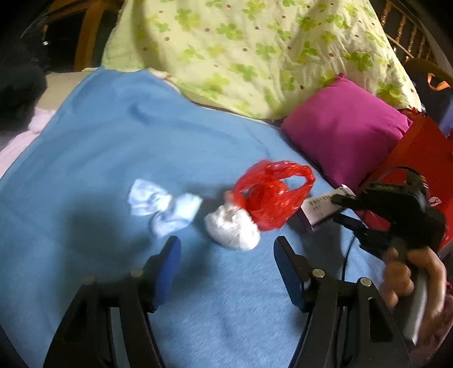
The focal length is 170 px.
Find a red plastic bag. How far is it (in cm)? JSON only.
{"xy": [269, 202], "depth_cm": 16.2}
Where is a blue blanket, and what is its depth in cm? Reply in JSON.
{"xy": [202, 160], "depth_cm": 27.9}
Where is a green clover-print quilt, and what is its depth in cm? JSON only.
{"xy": [252, 58], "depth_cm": 60.3}
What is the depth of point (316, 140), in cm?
42.9
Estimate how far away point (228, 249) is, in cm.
18.1
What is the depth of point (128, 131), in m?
0.276
